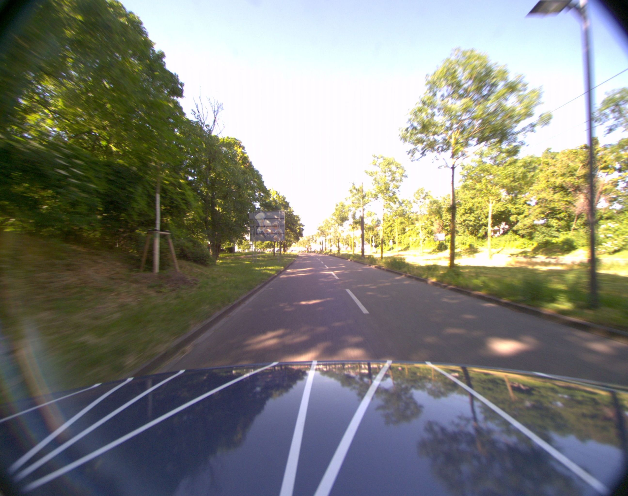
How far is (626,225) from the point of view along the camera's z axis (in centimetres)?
1790

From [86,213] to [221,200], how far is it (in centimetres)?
951

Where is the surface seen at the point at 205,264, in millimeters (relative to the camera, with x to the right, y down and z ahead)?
(-5398, 694, 10842)

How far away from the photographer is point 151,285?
19.0ft

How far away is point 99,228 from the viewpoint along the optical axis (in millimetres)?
6393

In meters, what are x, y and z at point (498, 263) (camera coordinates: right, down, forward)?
(13.18, 0.95, 15.82)

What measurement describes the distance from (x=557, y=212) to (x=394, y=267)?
93.8 ft

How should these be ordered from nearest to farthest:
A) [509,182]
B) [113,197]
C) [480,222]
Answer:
[113,197] → [509,182] → [480,222]

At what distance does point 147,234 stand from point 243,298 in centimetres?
407

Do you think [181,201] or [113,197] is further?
[181,201]

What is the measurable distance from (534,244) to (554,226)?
163 inches

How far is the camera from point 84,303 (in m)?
4.12

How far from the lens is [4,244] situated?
4.78 meters

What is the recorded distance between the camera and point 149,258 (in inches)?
271

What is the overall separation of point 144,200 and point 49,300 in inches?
165

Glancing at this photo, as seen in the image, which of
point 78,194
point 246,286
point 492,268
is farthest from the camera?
point 492,268

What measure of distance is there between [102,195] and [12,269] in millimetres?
2768

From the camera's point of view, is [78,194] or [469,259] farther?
[469,259]

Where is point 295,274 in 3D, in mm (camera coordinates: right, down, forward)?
(-1254, 1561, 14341)

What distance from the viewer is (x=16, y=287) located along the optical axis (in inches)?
143

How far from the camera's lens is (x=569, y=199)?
2185cm

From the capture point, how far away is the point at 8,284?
3593mm

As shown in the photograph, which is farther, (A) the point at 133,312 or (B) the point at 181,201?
(B) the point at 181,201
